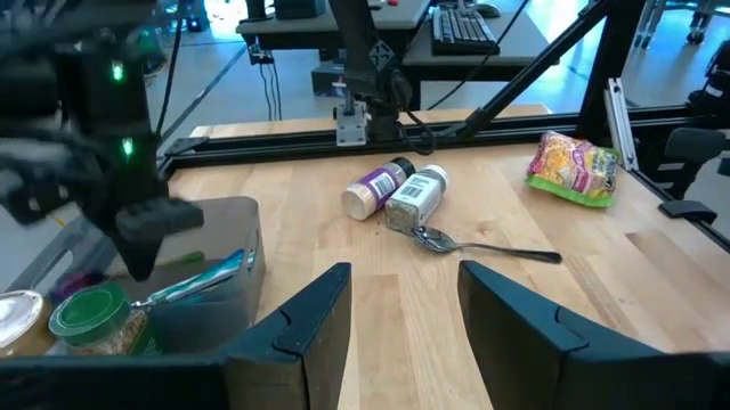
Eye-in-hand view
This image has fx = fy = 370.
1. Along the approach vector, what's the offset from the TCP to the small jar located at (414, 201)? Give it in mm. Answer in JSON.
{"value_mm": 327}
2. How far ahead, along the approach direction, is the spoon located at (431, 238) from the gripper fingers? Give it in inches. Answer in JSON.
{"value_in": 11.8}
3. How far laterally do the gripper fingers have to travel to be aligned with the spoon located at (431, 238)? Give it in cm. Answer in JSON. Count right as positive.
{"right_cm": 6.4}
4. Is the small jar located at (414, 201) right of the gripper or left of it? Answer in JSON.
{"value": "right"}
